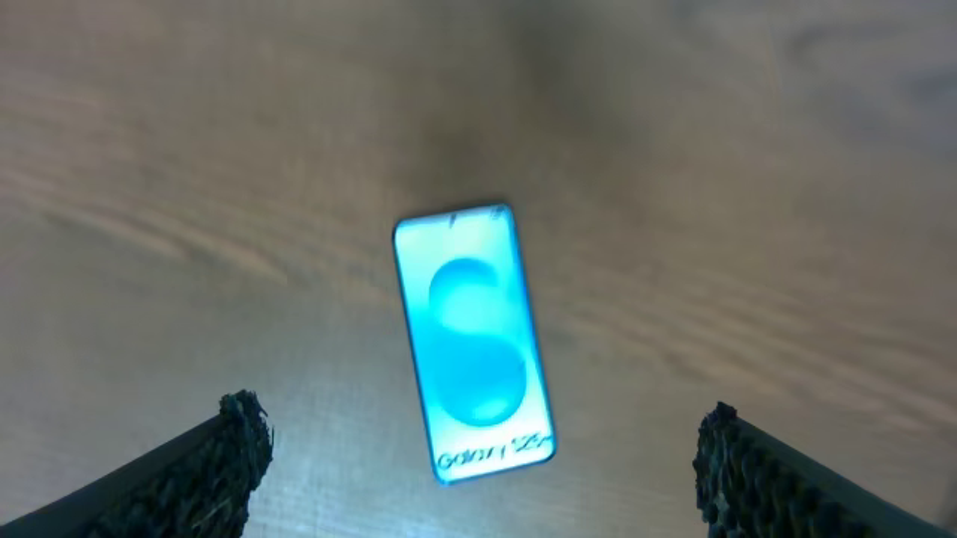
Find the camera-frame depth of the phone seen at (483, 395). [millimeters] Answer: about 288mm
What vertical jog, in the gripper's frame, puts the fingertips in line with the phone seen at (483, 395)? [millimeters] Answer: 122mm down
